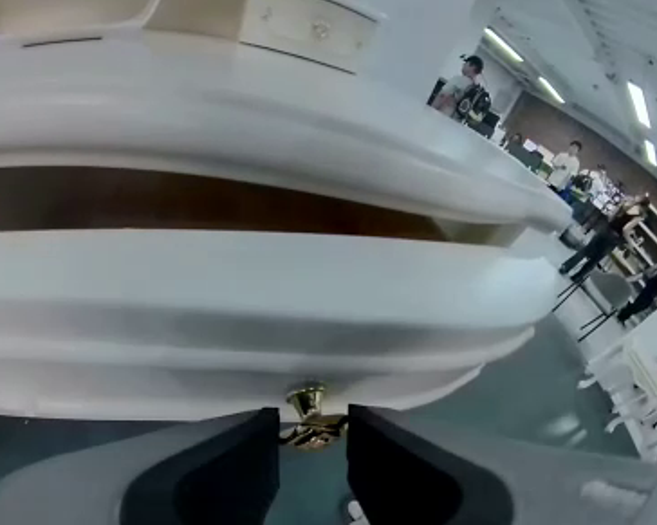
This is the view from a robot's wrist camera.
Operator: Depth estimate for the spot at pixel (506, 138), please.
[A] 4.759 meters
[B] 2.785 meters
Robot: [A] 4.759 meters
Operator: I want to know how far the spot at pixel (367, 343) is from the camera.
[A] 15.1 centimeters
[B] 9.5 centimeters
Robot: [B] 9.5 centimeters
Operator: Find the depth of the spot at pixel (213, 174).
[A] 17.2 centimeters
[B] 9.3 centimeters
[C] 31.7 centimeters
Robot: [B] 9.3 centimeters
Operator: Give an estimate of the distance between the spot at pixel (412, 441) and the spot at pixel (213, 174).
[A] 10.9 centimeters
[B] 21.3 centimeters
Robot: [A] 10.9 centimeters
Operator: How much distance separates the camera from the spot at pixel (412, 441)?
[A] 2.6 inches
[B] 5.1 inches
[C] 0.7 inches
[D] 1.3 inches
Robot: [A] 2.6 inches
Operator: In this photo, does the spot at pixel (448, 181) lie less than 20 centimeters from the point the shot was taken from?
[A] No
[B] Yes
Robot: [B] Yes
